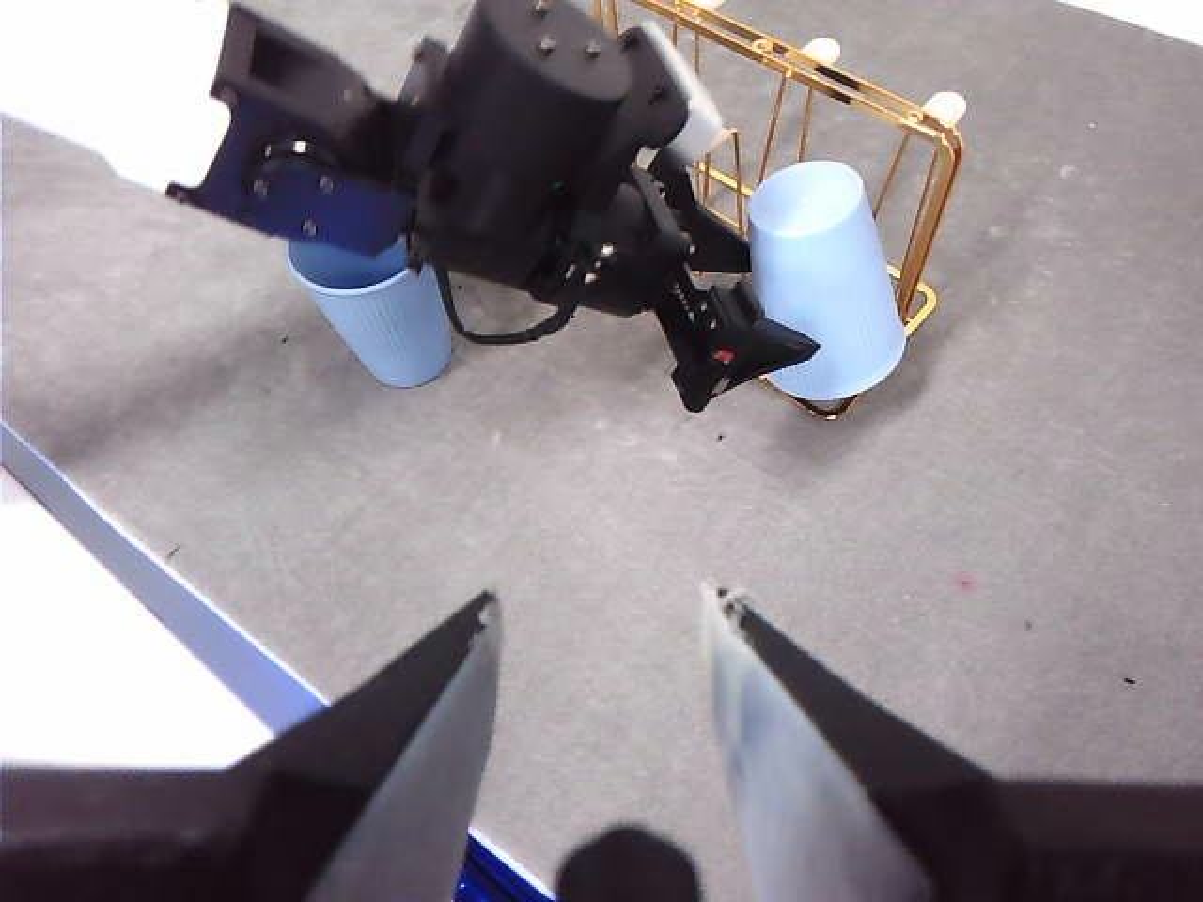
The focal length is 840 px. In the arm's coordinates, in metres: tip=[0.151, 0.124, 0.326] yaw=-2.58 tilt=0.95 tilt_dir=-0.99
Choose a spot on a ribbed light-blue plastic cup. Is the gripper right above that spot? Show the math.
Ribbed light-blue plastic cup: pixel (820, 280)
Where the gripper would land: (626, 863)
Gap right in the picture ≈ 0.096 m
Gap up in the picture ≈ 0.242 m
Picture right, in the arm's axes = (cos(yaw), sin(yaw)) = (cos(-2.58), sin(-2.58)) = (-0.846, -0.533)
Picture up, in the arm's axes = (-sin(yaw), cos(yaw)) = (0.533, -0.846)
Move = gap right × picture right + gap up × picture up = 0.096 × (-0.846, -0.533) + 0.242 × (0.533, -0.846) = (0.048, -0.256) m
New position = tip + move = (0.151, 0.124) + (0.048, -0.256) = (0.199, -0.132) m
Distance to move = √(0.048² + (-0.256)²) = 0.260 m
Lined up (within 0.02 m)? 0.260 ≥ 0.02, so no
